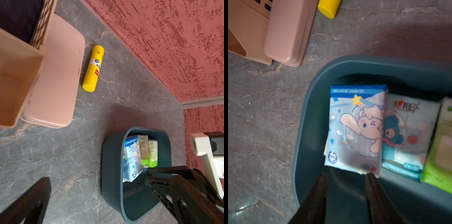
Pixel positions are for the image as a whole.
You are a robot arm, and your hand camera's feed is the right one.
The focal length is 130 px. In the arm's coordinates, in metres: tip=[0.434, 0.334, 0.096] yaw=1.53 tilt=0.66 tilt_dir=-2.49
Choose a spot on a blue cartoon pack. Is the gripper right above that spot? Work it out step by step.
Blue cartoon pack: at (356, 125)
Going straight down, the gripper lands at: (353, 172)
Error right in the picture ≈ 0.002 m
Error up in the picture ≈ 0.038 m
Picture right, in the arm's axes = (cos(yaw), sin(yaw)) = (cos(1.53), sin(1.53)) = (0.041, 0.999)
Picture up, in the arm's axes = (-sin(yaw), cos(yaw)) = (-0.999, 0.041)
Move = error right * picture right + error up * picture up = 0.002 * (0.041, 0.999) + 0.038 * (-0.999, 0.041) = (-0.038, 0.004) m
New position = tip + move = (0.434, 0.334) + (-0.038, 0.004) = (0.396, 0.338) m
Distance to move = sqrt((-0.038)^2 + 0.004^2) = 0.038 m
Lined up (within 0.02 m)? 0.038 >= 0.02, so no
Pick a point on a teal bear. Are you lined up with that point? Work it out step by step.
Teal bear: at (390, 135)
Going straight down, the gripper lands at: (353, 172)
Error right in the picture ≈ 0.028 m
Error up in the picture ≈ 0.028 m
Picture right, in the arm's axes = (cos(yaw), sin(yaw)) = (cos(1.53), sin(1.53)) = (0.041, 0.999)
Picture up, in the arm's axes = (-sin(yaw), cos(yaw)) = (-0.999, 0.041)
Move = error right * picture right + error up * picture up = 0.028 * (0.041, 0.999) + 0.028 * (-0.999, 0.041) = (-0.027, 0.029) m
New position = tip + move = (0.434, 0.334) + (-0.027, 0.029) = (0.407, 0.363) m
Distance to move = sqrt((-0.027)^2 + 0.029^2) = 0.040 m
Lined up (within 0.02 m)? 0.040 >= 0.02, so no
